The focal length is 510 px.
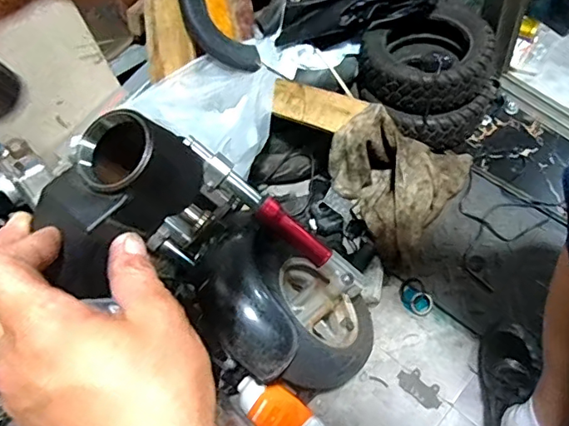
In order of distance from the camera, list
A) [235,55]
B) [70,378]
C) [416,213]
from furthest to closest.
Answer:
1. [235,55]
2. [416,213]
3. [70,378]

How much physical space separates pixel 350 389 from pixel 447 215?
37.0cm

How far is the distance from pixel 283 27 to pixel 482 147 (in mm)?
463

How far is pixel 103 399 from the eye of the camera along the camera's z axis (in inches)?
9.61

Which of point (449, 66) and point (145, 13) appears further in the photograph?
point (145, 13)

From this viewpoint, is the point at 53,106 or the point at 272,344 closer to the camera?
the point at 272,344

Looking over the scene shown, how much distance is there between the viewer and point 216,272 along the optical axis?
73.9cm

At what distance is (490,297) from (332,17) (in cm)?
60.0

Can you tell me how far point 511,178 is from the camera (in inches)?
37.44

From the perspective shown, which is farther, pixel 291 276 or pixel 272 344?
pixel 291 276

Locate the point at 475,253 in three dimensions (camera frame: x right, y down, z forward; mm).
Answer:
(356, 74, 901)

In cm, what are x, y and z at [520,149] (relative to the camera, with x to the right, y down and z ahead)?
(48.1, -13.0, 97.9)

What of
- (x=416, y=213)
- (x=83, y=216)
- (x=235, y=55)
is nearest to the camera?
(x=83, y=216)

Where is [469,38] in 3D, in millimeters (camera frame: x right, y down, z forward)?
(367, -344, 967)

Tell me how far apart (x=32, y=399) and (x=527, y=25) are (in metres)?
1.20

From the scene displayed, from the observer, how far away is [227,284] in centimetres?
71.9

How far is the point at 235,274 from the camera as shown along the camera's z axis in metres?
0.73

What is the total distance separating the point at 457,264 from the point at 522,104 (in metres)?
0.41

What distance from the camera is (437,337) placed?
86.6cm

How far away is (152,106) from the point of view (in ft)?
2.91

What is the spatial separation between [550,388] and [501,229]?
1.225ft

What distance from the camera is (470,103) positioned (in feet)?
3.07

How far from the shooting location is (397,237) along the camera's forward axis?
91.9 centimetres
